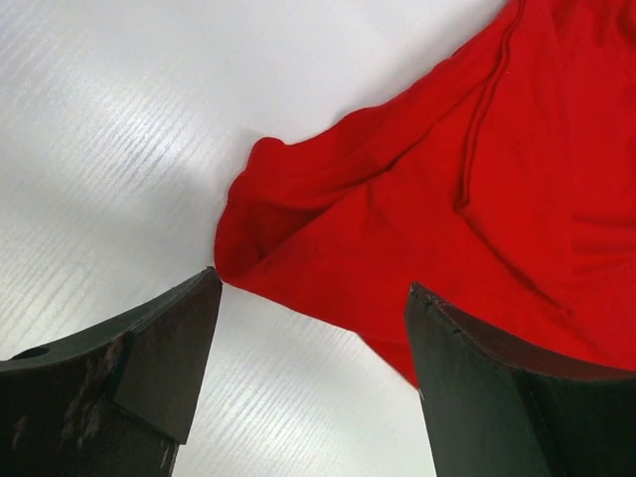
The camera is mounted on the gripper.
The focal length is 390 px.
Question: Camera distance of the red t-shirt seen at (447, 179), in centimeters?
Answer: I'd estimate 24.3 cm.

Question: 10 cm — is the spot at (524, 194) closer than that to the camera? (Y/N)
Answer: N

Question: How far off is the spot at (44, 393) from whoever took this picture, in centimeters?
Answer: Somewhere near 6.4 cm.

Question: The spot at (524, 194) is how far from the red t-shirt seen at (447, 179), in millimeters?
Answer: approx 68 mm

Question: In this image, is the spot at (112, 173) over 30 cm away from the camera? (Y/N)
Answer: N

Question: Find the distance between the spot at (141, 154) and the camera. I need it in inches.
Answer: Approximately 7.3 in.

